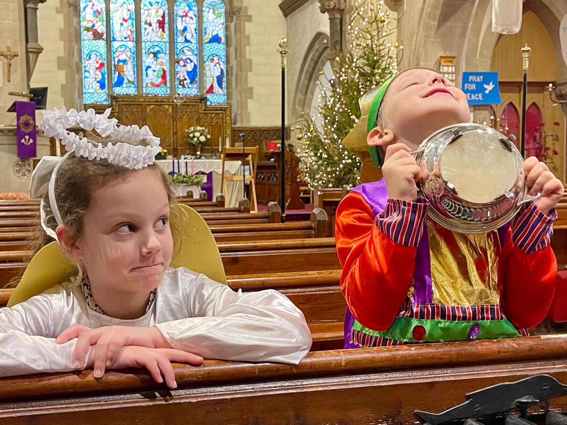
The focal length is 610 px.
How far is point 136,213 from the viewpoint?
1.12 meters

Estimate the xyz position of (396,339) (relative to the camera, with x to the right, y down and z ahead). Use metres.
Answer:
(0.23, 0.26, 1.27)

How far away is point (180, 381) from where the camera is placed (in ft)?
2.98

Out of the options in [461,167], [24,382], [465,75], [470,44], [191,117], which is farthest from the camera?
[191,117]

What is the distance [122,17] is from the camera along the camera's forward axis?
14970 millimetres

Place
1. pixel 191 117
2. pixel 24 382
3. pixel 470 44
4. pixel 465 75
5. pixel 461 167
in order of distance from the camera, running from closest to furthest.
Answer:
pixel 24 382, pixel 461 167, pixel 465 75, pixel 470 44, pixel 191 117

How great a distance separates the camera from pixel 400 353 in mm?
1004

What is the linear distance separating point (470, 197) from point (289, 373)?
0.45m

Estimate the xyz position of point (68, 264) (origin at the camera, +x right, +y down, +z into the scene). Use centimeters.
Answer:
(-47, 11, 130)

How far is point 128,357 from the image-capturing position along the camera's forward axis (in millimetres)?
914

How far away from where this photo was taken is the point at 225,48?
1536 cm

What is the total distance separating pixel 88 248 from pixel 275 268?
1.70 metres

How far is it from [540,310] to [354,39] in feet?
23.1

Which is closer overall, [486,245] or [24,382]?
[24,382]

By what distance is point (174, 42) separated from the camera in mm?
15197

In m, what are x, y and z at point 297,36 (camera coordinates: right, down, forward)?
(0.31, -4.03, 13.95)

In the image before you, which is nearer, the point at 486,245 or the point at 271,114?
the point at 486,245

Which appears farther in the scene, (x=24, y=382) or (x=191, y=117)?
(x=191, y=117)

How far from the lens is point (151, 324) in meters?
1.27

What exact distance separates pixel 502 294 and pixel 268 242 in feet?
5.18

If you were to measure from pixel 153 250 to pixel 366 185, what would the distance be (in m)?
0.56

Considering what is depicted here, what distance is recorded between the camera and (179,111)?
46.7 ft

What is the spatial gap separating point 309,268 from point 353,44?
233 inches
